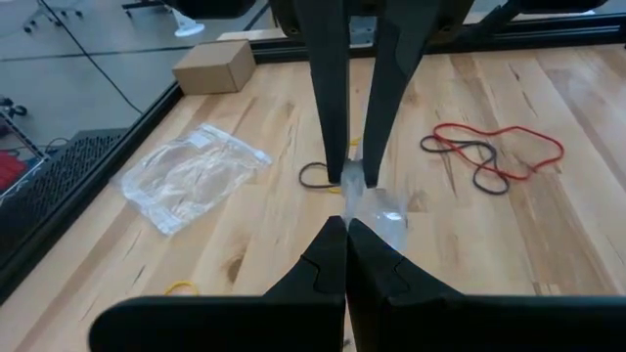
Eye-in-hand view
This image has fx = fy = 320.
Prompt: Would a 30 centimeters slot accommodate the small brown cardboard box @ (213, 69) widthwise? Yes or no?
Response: yes

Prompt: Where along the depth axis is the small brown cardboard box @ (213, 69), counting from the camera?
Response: 52.5 centimeters

